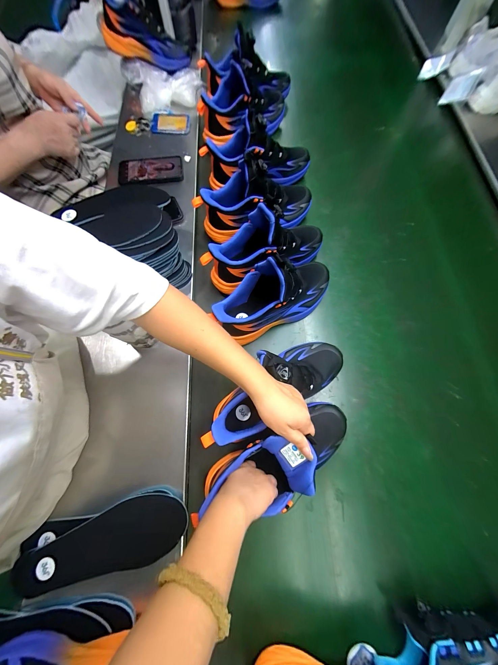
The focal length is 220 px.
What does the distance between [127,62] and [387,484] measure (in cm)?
140.2

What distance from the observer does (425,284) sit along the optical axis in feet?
1.742

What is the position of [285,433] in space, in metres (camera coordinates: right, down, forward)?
(0.048, 0.131, 0.291)

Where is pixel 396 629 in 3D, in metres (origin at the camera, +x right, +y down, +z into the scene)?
(0.229, 0.461, 0.349)

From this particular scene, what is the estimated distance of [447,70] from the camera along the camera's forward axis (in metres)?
0.791

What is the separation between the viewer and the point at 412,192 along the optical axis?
2.822 feet

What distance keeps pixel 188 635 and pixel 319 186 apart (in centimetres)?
94.2

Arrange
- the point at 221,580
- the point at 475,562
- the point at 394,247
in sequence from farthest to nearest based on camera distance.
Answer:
1. the point at 394,247
2. the point at 475,562
3. the point at 221,580

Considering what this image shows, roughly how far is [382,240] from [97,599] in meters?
0.881

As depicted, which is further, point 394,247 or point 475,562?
point 394,247

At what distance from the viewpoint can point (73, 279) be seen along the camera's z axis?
0.647ft

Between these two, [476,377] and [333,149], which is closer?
[476,377]

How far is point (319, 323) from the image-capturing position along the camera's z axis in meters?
0.496

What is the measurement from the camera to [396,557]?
0.375 m

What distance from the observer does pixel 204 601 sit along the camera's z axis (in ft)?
0.597

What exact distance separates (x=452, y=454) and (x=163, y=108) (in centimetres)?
115.8

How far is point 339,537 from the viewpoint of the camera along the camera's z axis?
38.1 cm

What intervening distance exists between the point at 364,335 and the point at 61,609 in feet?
2.244

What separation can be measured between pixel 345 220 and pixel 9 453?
0.728m

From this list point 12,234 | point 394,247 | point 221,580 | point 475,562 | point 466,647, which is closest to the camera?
point 12,234

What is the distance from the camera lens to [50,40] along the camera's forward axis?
0.827 meters

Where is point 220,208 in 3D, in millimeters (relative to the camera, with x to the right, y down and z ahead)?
(-60, -264, 481)

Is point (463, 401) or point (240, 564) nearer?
point (240, 564)
